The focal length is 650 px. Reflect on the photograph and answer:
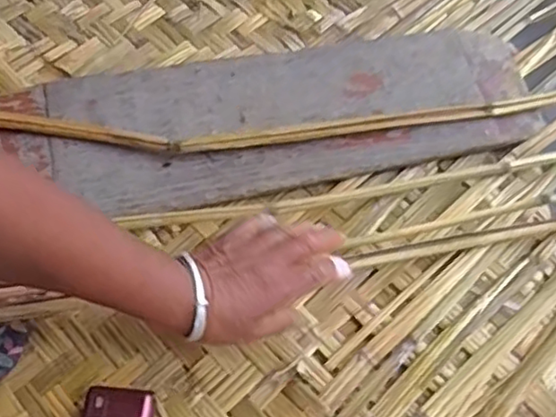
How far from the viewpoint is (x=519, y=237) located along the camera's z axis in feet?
2.144

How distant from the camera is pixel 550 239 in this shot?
0.656 metres

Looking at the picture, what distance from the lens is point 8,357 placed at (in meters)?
0.548

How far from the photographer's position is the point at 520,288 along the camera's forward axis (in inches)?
24.88

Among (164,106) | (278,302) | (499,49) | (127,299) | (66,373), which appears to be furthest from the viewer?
(499,49)

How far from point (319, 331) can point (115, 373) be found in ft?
0.616

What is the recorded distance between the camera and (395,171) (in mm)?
682

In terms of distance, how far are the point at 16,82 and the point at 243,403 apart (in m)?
0.437

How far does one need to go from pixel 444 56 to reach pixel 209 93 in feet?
0.878

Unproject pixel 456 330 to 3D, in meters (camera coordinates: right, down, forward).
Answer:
(0.162, 0.111, 0.600)

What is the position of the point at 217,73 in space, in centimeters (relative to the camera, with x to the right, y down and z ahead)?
(-6.5, -14.4, 69.6)

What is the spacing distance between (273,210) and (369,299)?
12.2 centimetres

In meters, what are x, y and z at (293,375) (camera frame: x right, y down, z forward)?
(0.014, 0.146, 0.566)

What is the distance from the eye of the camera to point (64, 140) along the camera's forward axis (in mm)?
645

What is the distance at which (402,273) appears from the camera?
2.060 feet

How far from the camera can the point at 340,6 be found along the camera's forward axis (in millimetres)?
794

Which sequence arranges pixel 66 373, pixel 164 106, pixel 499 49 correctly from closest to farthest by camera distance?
pixel 66 373, pixel 164 106, pixel 499 49

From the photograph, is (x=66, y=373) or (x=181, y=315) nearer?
(x=181, y=315)

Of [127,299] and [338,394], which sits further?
[338,394]

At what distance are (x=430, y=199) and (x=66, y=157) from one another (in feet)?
1.215

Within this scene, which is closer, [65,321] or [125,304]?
[125,304]

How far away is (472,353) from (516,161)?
21.1 centimetres

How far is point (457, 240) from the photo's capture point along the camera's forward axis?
0.640m
